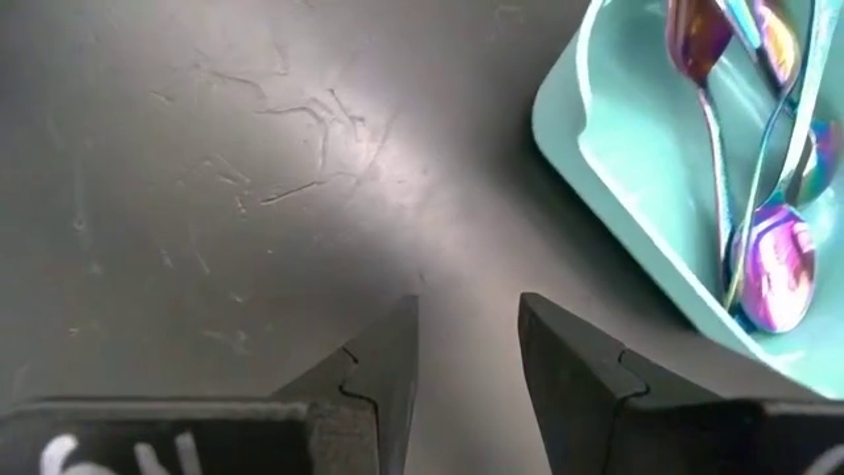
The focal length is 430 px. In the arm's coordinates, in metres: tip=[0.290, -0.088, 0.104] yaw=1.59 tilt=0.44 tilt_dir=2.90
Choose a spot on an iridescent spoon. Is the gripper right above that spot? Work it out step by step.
Iridescent spoon: pixel (774, 272)
Where the gripper would land: (420, 291)
Error right in the image ≈ 0.180 m
Error up in the image ≈ 0.011 m
Image right, in the arm's axes = (cos(yaw), sin(yaw)) = (cos(1.59), sin(1.59)) = (-0.019, 1.000)
Image up, in the arm's axes = (-sin(yaw), cos(yaw)) = (-1.000, -0.019)
Move = error right × image right + error up × image up = 0.180 × (-0.019, 1.000) + 0.011 × (-1.000, -0.019) = (-0.014, 0.180) m
Target = tip + move = (0.290, -0.088) + (-0.014, 0.180) = (0.276, 0.092) m
Length of the move = √((-0.014)² + 0.180²) = 0.181 m
Lined up (within 0.02 m)? 0.181 ≥ 0.02, so no
